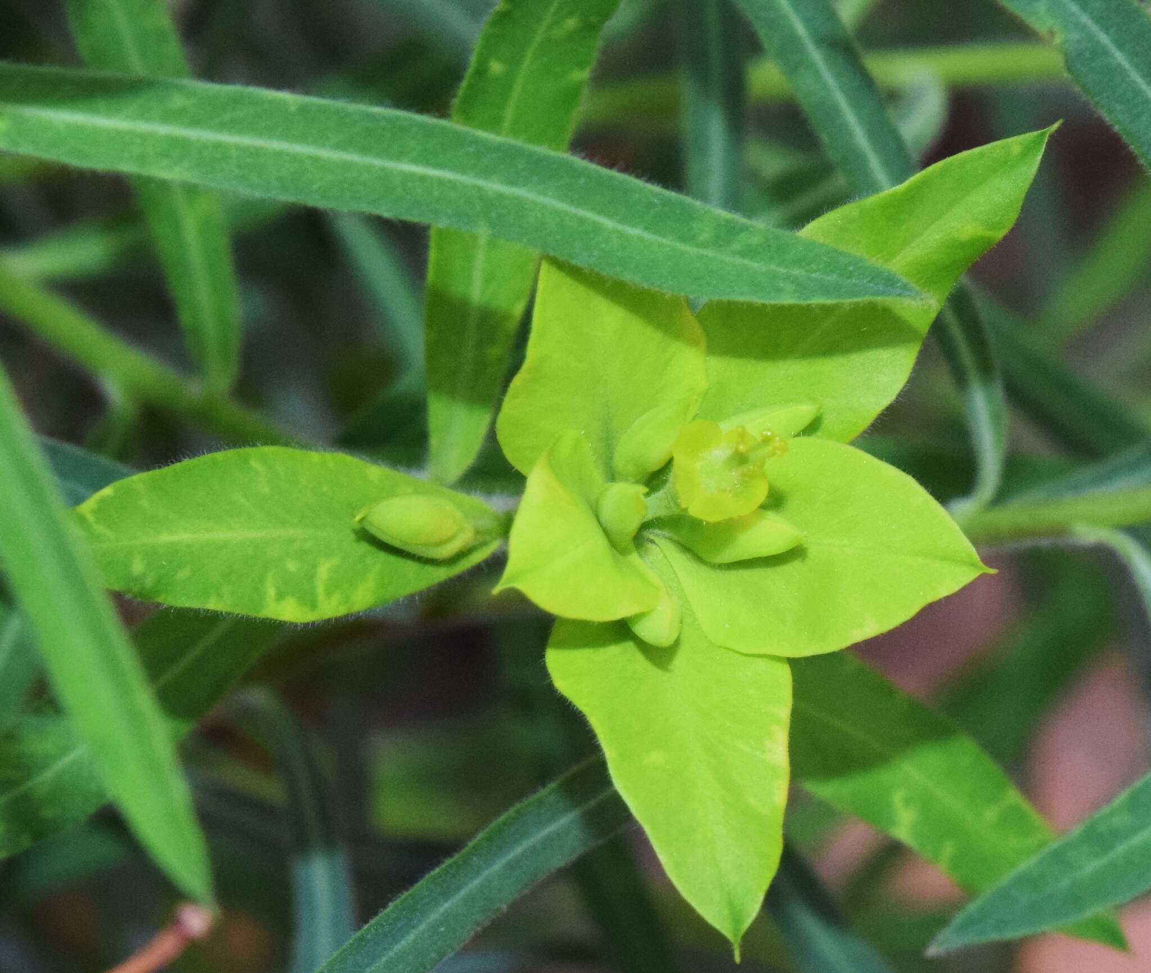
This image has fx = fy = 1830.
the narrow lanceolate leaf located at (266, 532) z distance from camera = 11 cm
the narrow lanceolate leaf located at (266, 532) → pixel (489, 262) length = 3 cm
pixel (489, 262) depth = 13 cm
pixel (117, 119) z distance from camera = 11 cm
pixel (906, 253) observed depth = 11 cm
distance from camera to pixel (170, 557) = 11 cm
